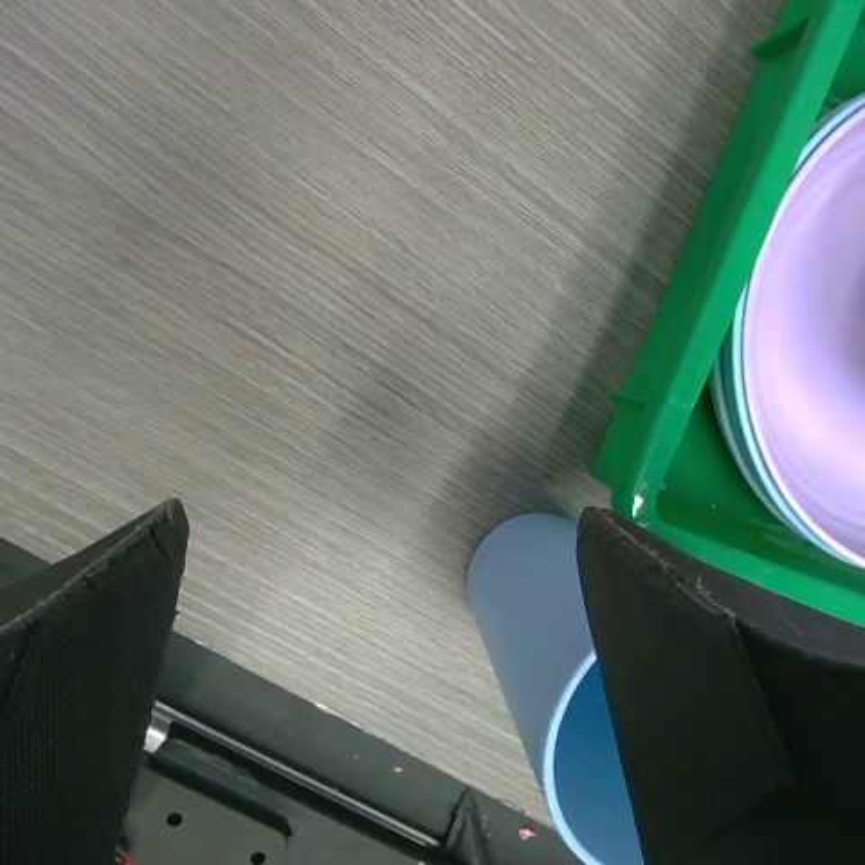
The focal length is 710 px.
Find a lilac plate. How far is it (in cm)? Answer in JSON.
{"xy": [855, 469], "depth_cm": 30.0}
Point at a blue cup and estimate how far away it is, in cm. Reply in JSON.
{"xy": [525, 599], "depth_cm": 23.1}
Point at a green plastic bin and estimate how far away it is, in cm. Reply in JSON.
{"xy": [842, 36], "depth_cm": 23.2}
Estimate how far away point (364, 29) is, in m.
0.264
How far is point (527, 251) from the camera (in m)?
0.287
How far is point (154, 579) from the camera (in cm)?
12.9
